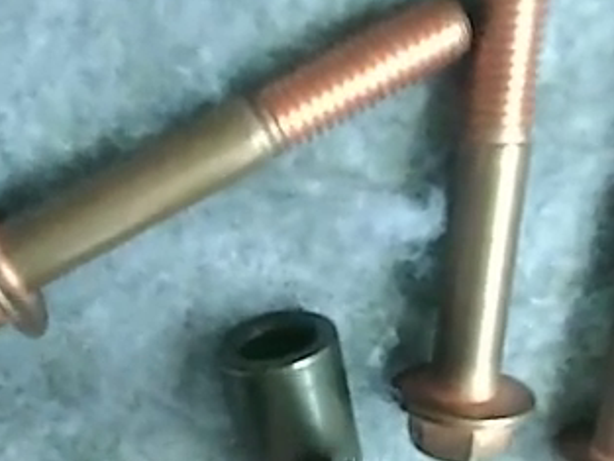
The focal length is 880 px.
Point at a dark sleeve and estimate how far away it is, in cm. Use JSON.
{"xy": [291, 420], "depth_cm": 12.1}
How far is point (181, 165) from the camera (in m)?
0.110
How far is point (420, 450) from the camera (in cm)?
13.0
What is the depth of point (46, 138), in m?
0.114
